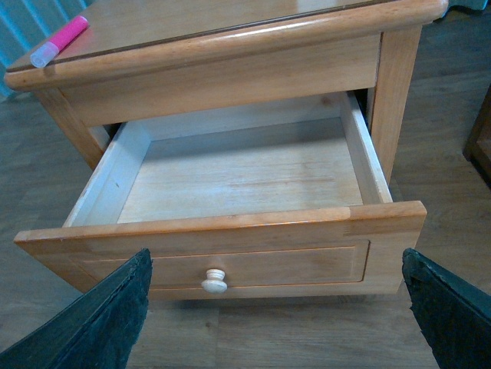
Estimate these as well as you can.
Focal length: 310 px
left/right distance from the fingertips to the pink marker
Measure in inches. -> left 9.2
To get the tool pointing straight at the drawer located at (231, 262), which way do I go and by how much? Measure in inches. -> left 0.9 / down 5.4
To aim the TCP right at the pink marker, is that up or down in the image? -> up
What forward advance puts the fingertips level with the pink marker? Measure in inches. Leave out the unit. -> 13.0
